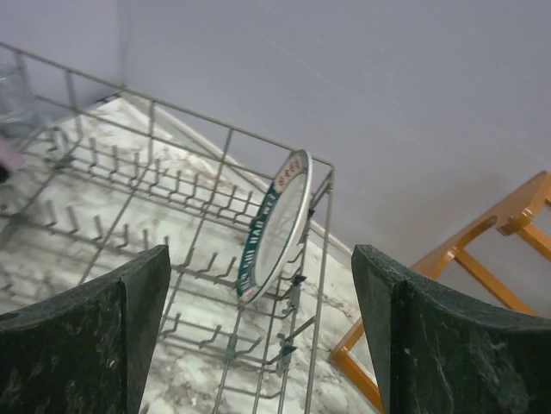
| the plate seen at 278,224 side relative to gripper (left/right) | right |
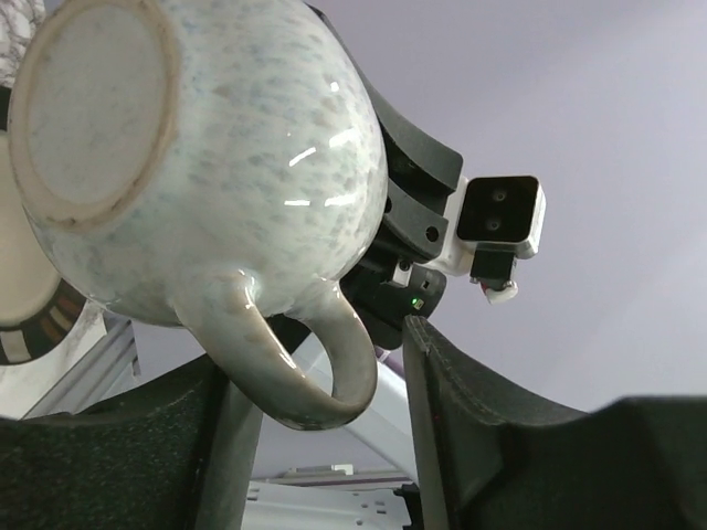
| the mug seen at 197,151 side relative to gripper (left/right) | left |
